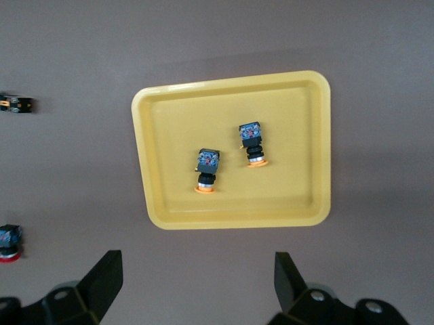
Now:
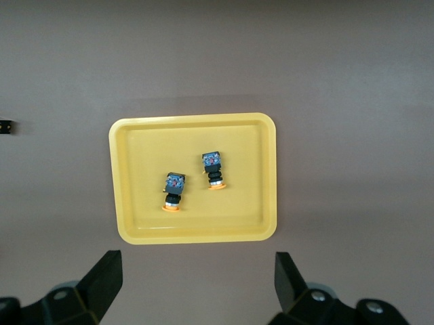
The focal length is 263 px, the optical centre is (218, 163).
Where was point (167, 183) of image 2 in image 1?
[200, 161]
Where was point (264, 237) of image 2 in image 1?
[314, 222]
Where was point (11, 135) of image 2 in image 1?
[32, 114]
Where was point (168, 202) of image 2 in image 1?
[201, 183]
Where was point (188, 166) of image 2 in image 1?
[223, 140]
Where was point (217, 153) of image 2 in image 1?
[257, 124]
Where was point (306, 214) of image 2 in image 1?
[367, 195]
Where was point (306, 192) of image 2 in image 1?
[368, 168]
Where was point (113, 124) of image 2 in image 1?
[135, 95]
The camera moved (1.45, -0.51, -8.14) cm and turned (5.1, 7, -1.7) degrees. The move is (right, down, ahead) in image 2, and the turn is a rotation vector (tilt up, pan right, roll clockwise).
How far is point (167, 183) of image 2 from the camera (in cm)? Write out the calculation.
Same point in image 1: (200, 161)
Lens distortion: small
Corrected for the turn = (200, 161) rotated by (-5.1, -7, 1.7) degrees = (167, 184)
Disparity in y = 184 - 183 = 1 px, too small to triangulate
Estimated depth ~ 54.2 cm
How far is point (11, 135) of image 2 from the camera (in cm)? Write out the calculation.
Same point in image 1: (32, 114)
Lens distortion: small
Corrected for the turn = (32, 114) rotated by (-5.1, -7, 1.7) degrees = (-16, 128)
Disparity in x = -16 - 11 = -27 px
Pixels from centre = -16 - 218 = -234 px
Depth = (focal length * move right - pixels from centre * move ahead) / disparity = (263 * 1.45 - (-234) * (-8.14)) / (-27) = (381.35 - 1904.76) / (-27) = -1523.41 / (-27) = 56.4 cm
